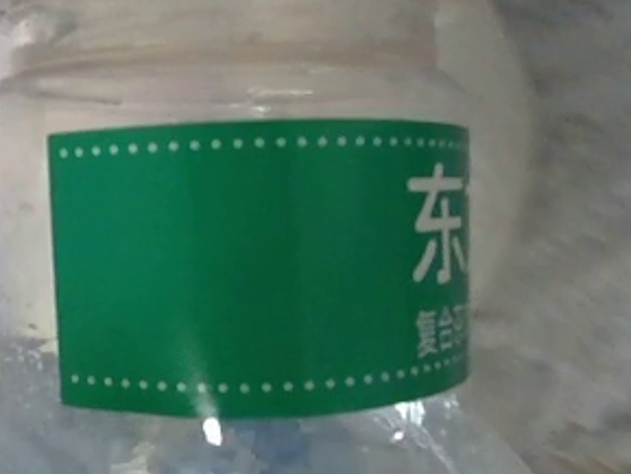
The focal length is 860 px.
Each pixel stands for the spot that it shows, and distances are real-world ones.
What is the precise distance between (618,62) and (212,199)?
31.1 centimetres

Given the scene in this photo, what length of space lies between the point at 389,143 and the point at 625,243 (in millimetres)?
263

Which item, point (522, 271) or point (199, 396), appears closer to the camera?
point (199, 396)

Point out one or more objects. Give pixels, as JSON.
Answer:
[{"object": "clear green-labelled bottle", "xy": [232, 280]}]

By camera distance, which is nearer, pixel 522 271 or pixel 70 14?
pixel 70 14

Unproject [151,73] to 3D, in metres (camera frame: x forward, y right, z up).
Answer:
(0.079, -0.016, 0.016)

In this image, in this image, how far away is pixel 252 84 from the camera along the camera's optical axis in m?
0.08

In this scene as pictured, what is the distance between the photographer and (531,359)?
1.070ft

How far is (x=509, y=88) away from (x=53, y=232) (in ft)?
0.96

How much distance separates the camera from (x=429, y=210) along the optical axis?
0.281ft

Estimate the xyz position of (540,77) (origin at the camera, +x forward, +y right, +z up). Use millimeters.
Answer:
(367, 92, 66)

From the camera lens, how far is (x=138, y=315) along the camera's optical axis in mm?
76

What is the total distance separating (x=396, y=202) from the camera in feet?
0.27

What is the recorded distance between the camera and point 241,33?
81 mm

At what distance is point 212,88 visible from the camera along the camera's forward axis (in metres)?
0.08

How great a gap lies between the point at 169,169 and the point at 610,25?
322mm

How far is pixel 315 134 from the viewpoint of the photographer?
0.08m
